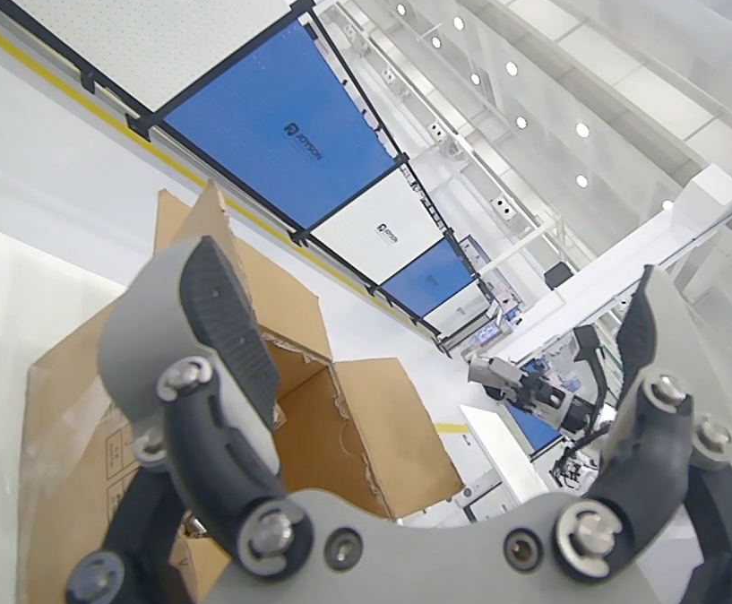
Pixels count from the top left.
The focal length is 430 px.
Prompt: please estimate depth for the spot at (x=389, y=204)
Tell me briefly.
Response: Seen from the camera, the spot at (x=389, y=204) lies at a depth of 3.88 m.

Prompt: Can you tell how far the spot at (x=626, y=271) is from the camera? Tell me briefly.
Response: The spot at (x=626, y=271) is at a depth of 5.33 m.

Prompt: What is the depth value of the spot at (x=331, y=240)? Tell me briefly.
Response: The spot at (x=331, y=240) has a depth from the camera of 3.96 m.

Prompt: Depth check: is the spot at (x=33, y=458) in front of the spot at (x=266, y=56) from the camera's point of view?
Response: Yep.

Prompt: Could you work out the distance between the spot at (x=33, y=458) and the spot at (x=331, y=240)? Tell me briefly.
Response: The straight-line distance between the spot at (x=33, y=458) and the spot at (x=331, y=240) is 3.62 m.

